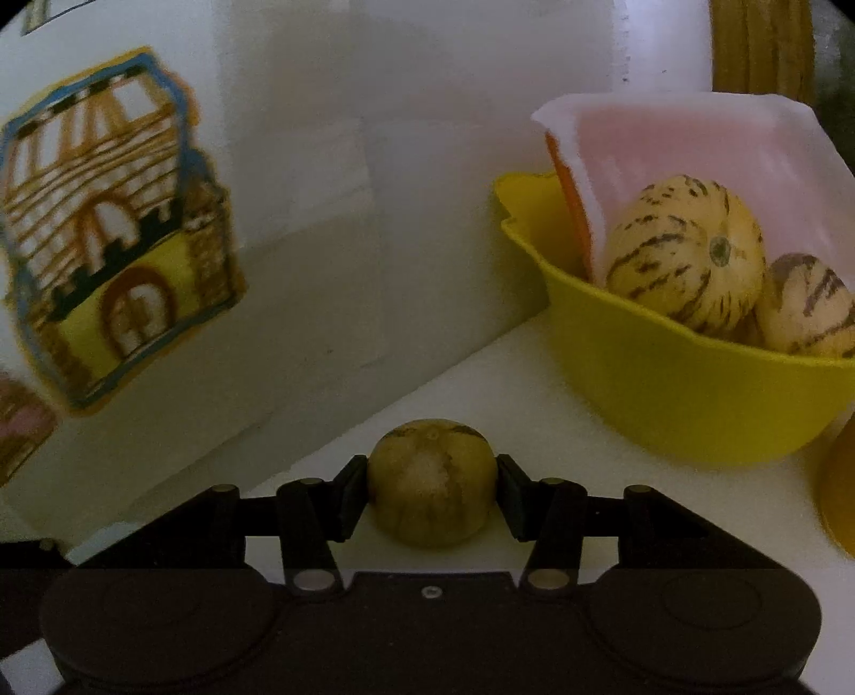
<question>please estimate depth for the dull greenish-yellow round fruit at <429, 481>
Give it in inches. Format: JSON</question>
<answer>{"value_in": 4.5}</answer>
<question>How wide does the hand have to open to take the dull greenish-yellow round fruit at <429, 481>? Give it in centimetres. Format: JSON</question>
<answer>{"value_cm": 4.0}</answer>
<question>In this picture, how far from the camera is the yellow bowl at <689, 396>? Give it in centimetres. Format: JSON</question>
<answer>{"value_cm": 10.8}</answer>
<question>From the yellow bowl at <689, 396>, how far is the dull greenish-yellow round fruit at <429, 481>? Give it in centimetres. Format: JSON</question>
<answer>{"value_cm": 8.6}</answer>
